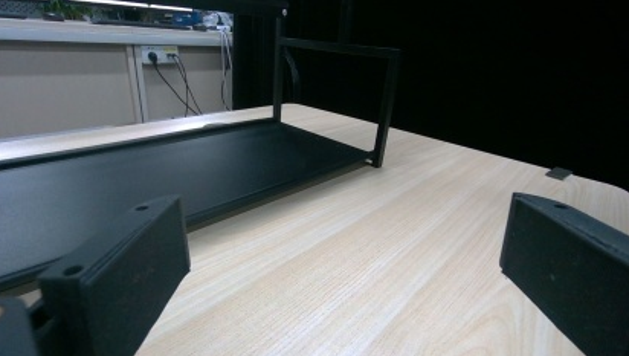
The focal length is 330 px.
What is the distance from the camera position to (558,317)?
3.03 inches

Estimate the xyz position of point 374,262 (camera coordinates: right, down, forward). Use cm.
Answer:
(4.0, 5.6, 22.0)

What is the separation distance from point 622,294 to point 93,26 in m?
1.881

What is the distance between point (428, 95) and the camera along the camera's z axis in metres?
1.104

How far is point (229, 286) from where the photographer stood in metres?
0.191

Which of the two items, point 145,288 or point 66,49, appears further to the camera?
point 66,49

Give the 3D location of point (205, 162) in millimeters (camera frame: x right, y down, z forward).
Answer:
(-114, -16, 348)

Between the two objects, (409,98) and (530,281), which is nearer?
(530,281)

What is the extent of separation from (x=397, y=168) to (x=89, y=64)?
1.542 meters

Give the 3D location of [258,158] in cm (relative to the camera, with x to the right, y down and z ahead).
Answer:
(-6.1, -2.2, 36.6)

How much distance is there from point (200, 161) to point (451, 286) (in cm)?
26.8

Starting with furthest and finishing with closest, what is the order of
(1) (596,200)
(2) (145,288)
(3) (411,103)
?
1. (3) (411,103)
2. (1) (596,200)
3. (2) (145,288)

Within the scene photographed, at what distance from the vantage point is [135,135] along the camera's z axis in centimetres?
46.6

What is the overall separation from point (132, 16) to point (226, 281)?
2.065 meters

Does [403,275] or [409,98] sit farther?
[409,98]

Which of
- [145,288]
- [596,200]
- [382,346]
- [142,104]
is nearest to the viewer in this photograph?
[145,288]

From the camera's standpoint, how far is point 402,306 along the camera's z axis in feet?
0.604

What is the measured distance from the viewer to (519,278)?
89mm

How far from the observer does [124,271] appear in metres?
0.063

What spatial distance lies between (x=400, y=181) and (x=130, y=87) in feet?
5.252

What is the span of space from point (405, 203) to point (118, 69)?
1.622m

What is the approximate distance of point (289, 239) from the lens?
0.241 meters

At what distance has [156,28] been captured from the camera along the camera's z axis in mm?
1690
